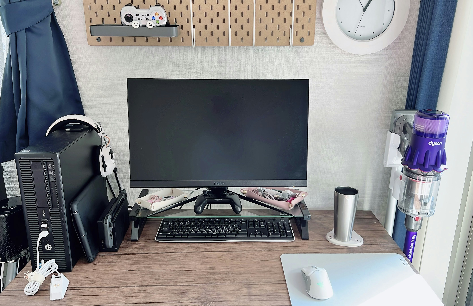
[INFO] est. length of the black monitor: 0.57 meters
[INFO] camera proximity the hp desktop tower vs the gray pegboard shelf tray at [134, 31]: the hp desktop tower
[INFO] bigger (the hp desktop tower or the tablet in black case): the hp desktop tower
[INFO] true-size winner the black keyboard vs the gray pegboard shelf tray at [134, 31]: the black keyboard
